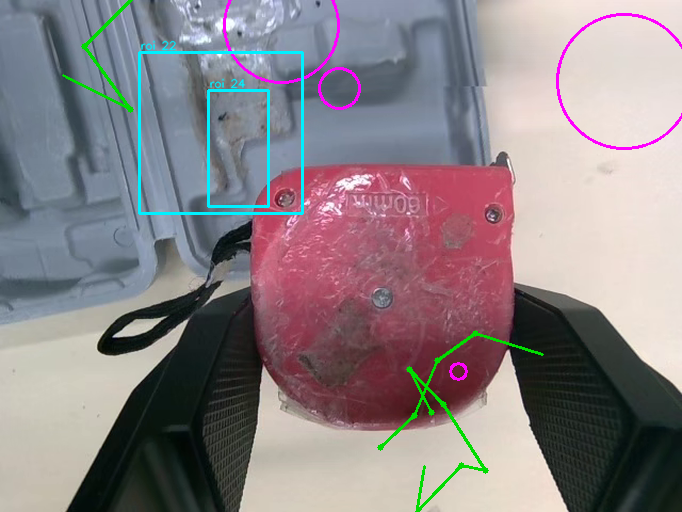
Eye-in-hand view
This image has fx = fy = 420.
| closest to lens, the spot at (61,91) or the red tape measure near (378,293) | The red tape measure near (378,293) |
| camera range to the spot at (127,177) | 16.2 centimetres |
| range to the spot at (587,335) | 7.0 centimetres |
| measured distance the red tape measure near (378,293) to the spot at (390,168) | 2.7 centimetres |
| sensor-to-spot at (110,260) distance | 16.8 centimetres |
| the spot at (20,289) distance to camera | 16.5 centimetres |
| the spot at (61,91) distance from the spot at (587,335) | 18.7 centimetres |
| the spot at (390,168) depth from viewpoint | 9.0 centimetres |
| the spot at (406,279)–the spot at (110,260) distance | 13.4 centimetres |
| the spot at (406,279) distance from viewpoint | 8.7 centimetres |
